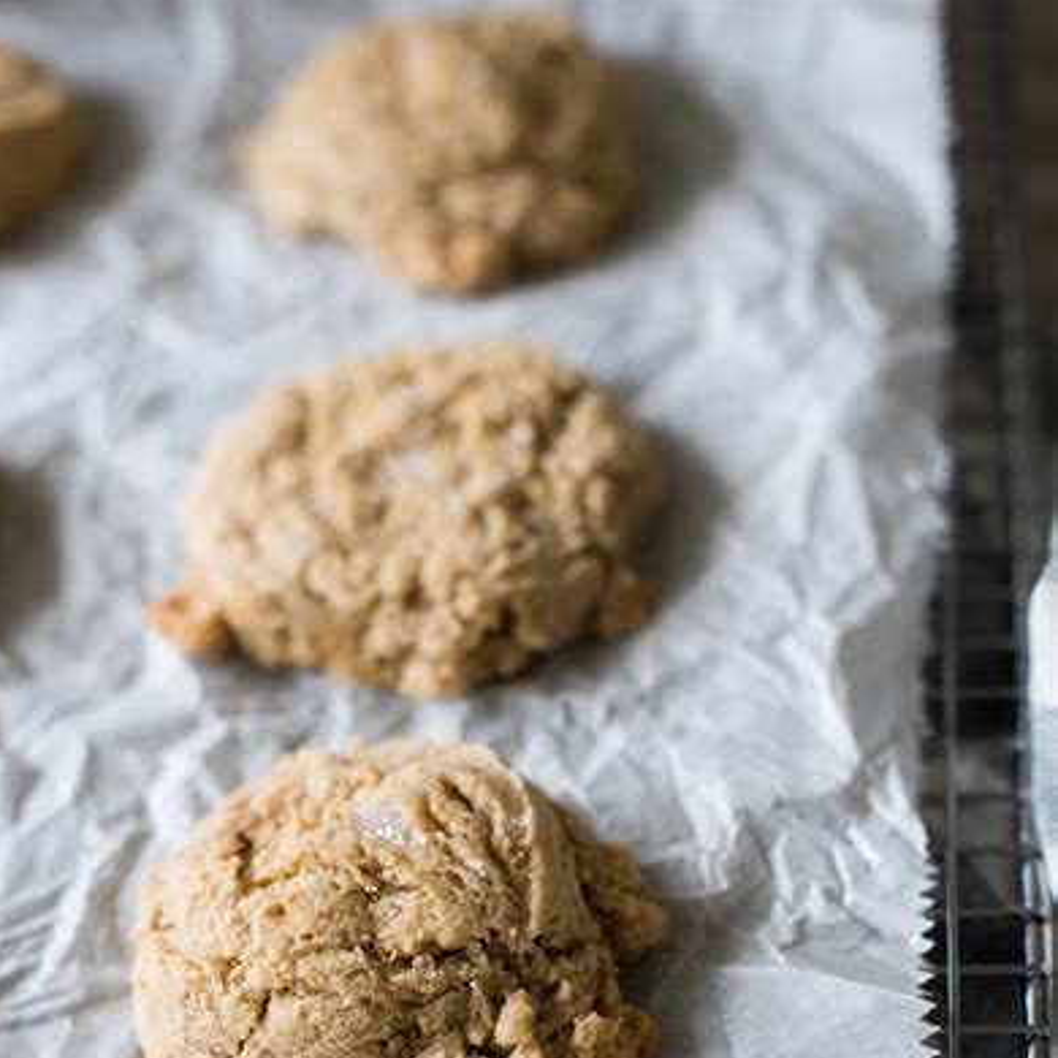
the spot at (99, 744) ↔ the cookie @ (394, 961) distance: 8 cm
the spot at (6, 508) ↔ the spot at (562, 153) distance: 11 cm
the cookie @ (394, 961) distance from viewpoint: 40 cm
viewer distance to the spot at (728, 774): 44 cm
